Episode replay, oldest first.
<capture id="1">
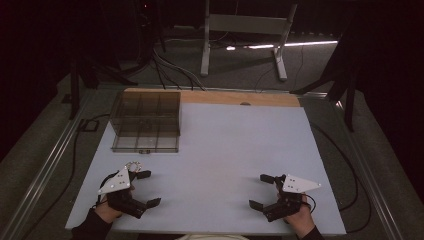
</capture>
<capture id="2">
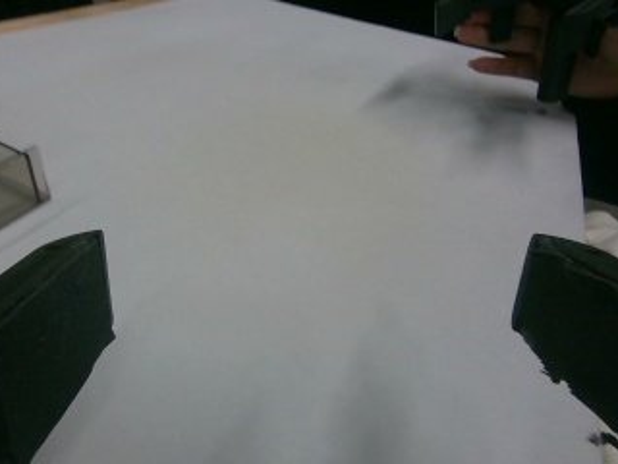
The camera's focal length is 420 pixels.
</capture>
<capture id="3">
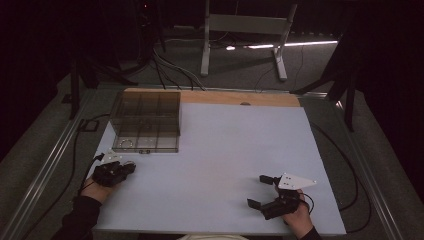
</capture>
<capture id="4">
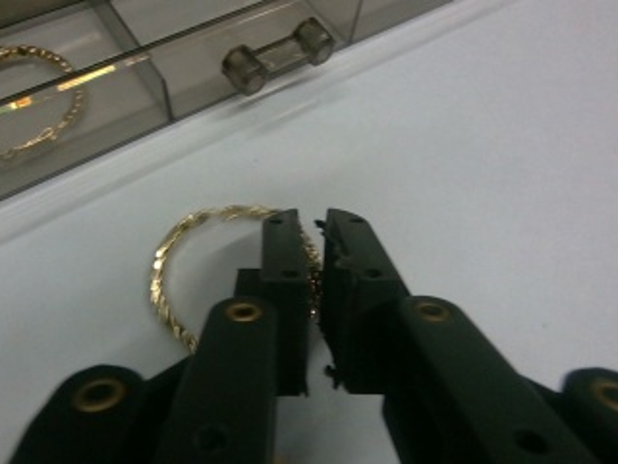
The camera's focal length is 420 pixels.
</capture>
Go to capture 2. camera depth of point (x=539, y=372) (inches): 7
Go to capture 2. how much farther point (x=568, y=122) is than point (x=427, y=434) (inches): 10
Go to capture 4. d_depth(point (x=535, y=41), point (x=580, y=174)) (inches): 1
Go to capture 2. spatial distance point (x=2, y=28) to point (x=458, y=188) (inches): 17
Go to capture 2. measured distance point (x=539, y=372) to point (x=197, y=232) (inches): 6
